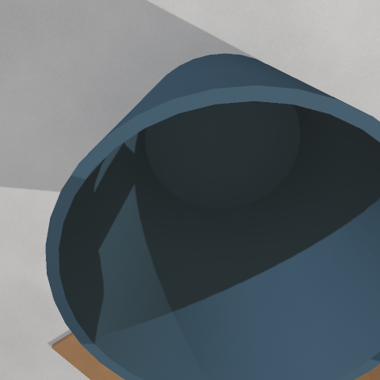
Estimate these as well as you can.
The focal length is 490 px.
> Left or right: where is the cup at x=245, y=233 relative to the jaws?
right
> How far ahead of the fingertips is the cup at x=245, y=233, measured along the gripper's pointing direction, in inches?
2.6 inches
